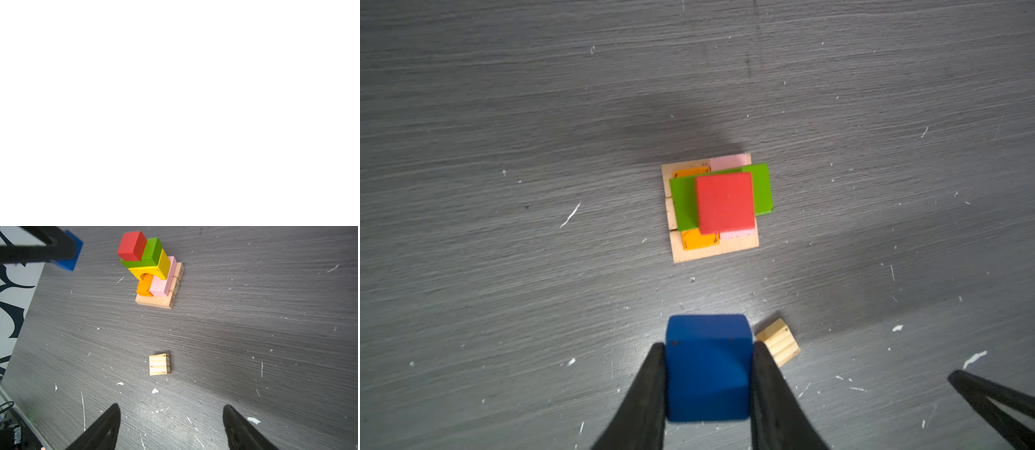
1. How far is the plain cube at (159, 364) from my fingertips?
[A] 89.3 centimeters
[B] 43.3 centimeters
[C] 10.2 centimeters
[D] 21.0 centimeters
C
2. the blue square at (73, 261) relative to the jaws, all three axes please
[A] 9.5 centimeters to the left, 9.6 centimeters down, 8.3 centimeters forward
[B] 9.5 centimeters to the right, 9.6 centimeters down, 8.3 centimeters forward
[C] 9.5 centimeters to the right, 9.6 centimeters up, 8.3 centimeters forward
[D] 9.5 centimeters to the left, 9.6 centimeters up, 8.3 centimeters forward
D
